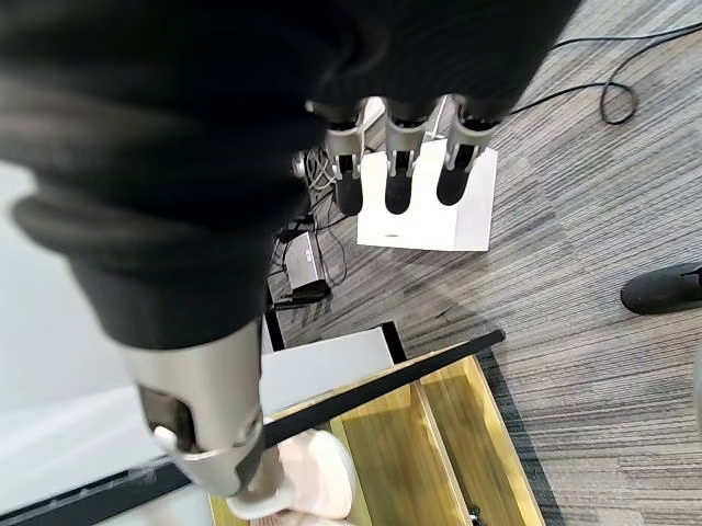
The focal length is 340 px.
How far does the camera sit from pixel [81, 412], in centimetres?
49.0 cm
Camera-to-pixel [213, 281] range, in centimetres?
5.4 cm
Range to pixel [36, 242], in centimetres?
4.8 cm
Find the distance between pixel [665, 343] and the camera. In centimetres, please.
53.3 cm
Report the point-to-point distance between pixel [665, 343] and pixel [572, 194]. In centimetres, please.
28.0 cm
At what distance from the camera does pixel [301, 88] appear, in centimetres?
5.0 cm
